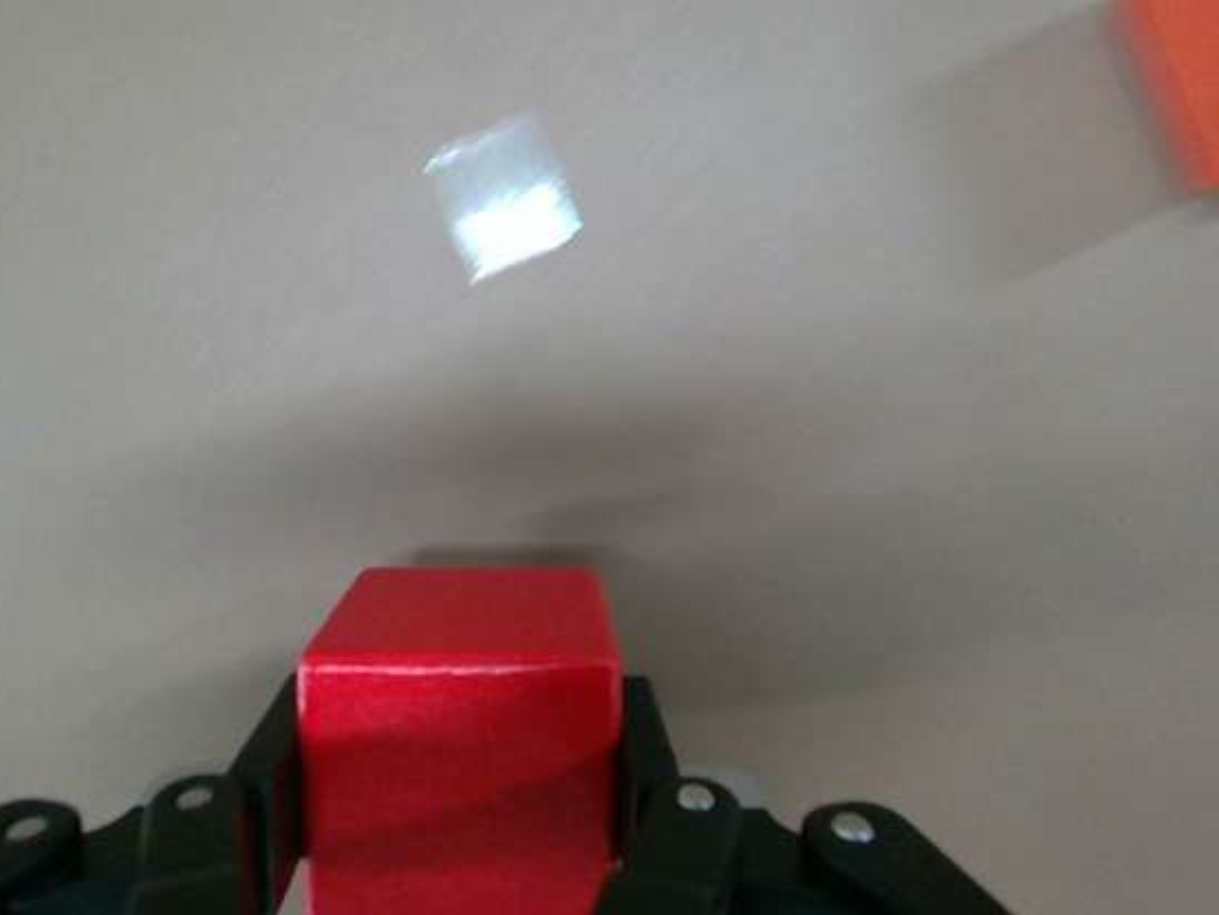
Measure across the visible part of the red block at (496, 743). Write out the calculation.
Physical size ≈ 4.8 cm
Endpoints: (300, 743), (618, 743)
Apparent size = 618 - 300 = 318 px
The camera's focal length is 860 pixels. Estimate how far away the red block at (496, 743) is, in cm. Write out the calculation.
Depth = focal length · physical size / apparent size = 860 · 4.8 / 318 = 13.0 cm
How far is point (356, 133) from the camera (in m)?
0.188
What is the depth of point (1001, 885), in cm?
20.3
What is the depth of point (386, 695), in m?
0.127
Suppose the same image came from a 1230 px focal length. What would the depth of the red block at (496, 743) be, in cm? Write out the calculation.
Depth = focal length · physical size / apparent size = 1230 · 4.8 / 318 = 18.6 cm
